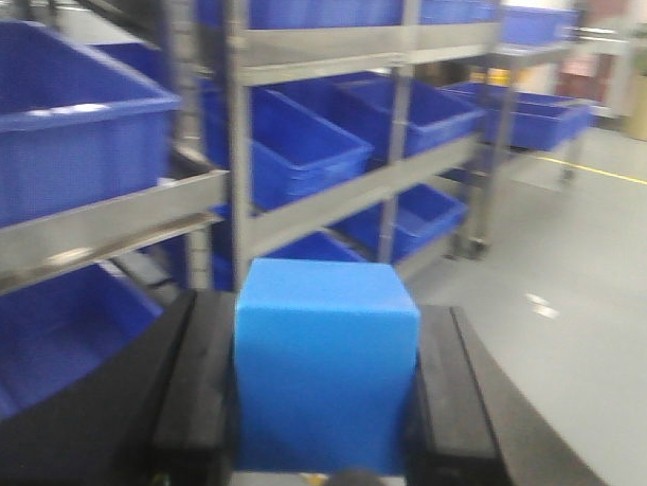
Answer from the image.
camera depth of the spot at pixel <308, 74> (cm): 117
true distance the spot at pixel <519, 232> to the spot at pixel <245, 211> (cm): 181
depth offset the spot at pixel <343, 162> relative to the blue block @ <325, 363> (cm): 136
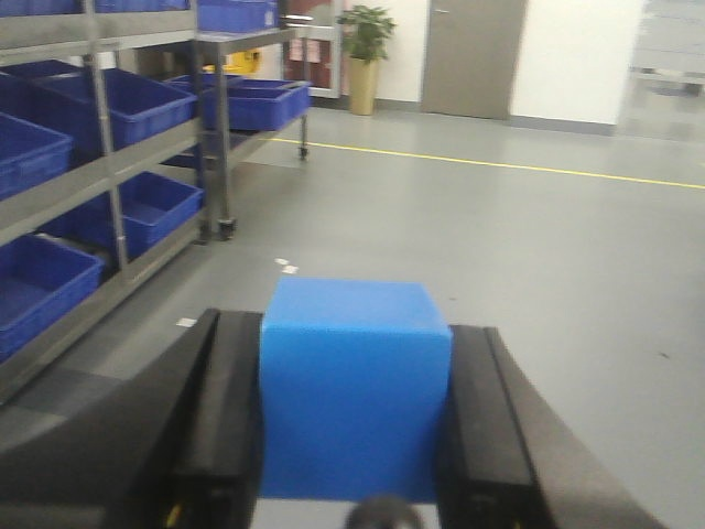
camera depth of the spot at pixel <125, 203> (cm): 225
true distance the spot at pixel <476, 267> to the blue block @ <354, 385> (cm): 230
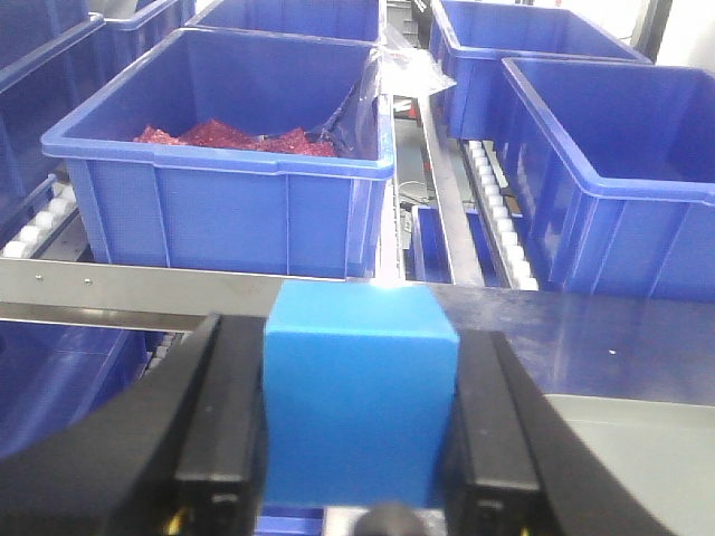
camera depth of the blue block @ <360, 391> (cm): 10
true distance the blue block @ <360, 391> to the spot at pixel <187, 68> (cm): 93
